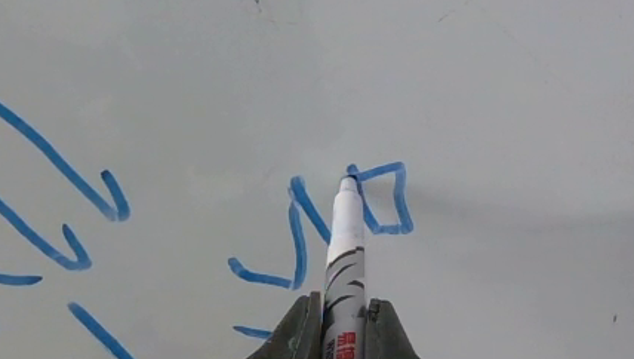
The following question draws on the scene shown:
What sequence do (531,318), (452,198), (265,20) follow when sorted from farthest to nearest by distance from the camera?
(531,318)
(452,198)
(265,20)

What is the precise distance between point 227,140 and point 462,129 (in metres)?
0.065

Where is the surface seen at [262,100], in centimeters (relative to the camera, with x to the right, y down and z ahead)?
(-1.4, -2.0, 17.1)

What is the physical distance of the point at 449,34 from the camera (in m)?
0.169

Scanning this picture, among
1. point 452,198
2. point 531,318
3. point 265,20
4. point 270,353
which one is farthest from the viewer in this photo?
point 531,318

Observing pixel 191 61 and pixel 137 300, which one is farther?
pixel 137 300

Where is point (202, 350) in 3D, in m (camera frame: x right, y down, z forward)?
(-0.036, 0.054, 0.203)

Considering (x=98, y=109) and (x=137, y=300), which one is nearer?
(x=98, y=109)

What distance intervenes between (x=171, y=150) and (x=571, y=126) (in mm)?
114

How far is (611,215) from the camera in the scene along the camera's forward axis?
20.5cm

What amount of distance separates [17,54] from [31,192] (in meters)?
0.036

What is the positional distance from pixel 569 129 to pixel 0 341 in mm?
181

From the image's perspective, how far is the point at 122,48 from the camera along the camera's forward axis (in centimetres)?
16.2

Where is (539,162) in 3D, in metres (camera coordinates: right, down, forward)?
(0.068, -0.005, 0.191)

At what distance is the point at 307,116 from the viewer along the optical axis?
0.571 ft

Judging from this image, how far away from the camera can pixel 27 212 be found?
0.178m

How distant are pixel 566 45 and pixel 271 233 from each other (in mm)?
98

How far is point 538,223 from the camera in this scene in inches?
7.96

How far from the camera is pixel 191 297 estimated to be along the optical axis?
0.193 meters

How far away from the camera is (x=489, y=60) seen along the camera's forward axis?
0.173 meters

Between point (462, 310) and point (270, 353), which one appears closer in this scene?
point (270, 353)

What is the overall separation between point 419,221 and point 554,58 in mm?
60

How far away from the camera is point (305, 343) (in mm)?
111
